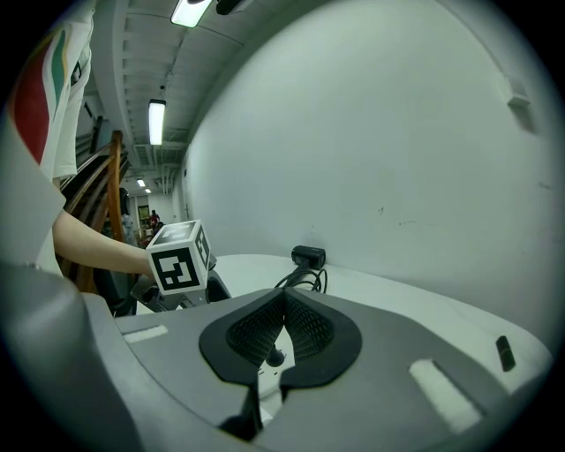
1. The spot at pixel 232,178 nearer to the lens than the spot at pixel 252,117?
No
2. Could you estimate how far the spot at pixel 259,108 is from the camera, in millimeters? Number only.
604
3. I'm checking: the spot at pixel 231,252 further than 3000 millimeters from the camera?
No
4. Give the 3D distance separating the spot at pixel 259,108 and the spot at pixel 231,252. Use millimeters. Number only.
1091
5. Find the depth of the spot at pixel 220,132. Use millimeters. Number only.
983
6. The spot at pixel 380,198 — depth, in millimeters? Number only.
331
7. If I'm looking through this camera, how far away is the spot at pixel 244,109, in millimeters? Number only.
694
